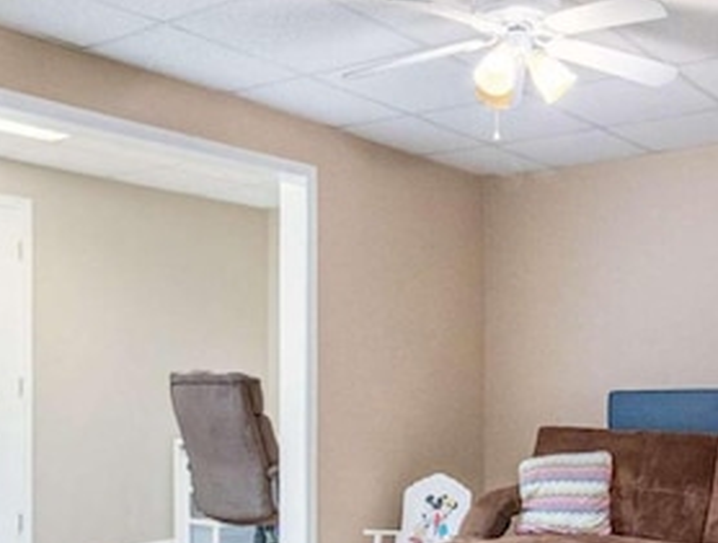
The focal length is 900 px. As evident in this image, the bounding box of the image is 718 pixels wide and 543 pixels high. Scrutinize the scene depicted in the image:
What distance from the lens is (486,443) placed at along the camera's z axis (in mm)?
5374

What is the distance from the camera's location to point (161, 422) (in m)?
6.11

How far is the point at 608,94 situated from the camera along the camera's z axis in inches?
150

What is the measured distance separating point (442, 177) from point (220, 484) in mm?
2152

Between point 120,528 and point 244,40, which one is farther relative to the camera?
point 120,528

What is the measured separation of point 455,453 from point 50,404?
242cm

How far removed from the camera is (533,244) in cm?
529

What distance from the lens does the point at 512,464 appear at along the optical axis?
17.3 feet

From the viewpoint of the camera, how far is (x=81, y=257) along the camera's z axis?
5876mm

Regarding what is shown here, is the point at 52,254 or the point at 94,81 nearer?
the point at 94,81

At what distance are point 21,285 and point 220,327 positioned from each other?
1.34m

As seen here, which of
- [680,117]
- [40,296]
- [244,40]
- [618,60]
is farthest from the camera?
[40,296]

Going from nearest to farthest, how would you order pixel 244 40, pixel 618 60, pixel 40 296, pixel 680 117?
pixel 618 60 → pixel 244 40 → pixel 680 117 → pixel 40 296

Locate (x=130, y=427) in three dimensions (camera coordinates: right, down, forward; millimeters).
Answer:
(-1422, 1013, 5969)

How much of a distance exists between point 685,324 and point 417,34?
227 cm

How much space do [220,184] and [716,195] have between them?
315 centimetres

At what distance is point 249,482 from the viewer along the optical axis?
5.02 meters

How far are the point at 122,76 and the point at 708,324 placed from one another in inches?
117

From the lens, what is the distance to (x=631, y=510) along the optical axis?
13.3ft

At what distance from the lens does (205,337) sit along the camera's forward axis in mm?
6411

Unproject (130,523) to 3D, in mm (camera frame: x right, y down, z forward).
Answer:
(-1421, 1610, 5873)

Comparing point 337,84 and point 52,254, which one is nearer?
point 337,84

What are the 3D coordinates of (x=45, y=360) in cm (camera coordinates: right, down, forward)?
(-181, 55, 567)
